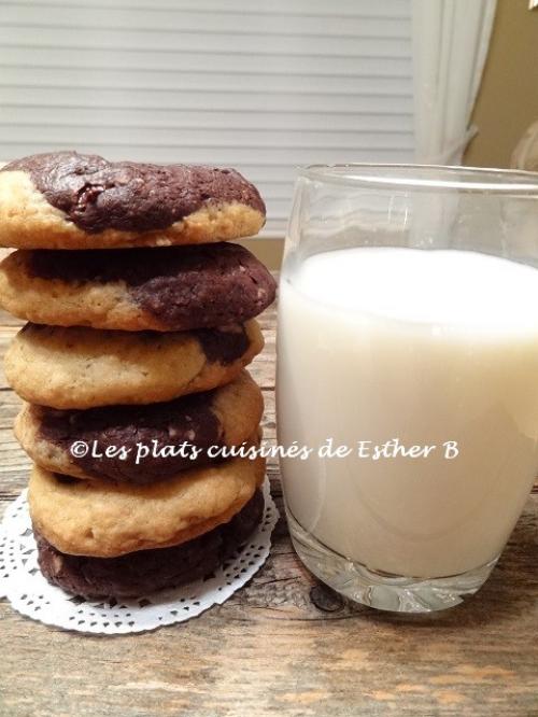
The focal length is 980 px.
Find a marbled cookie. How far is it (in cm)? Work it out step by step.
Pixel: (125, 364)
Opposite edges: (6, 370), (263, 347)
Size in pixels = sqrt((263 - 6)^2 + (370 - 347)^2) = 258 px
Physical size: about 6.6 cm
Depth = focal length * physical size / size in pixels = 980 * 6.6 / 258 = 25.1 cm
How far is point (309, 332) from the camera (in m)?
0.25
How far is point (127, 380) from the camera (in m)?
0.25
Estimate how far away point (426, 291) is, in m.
0.24
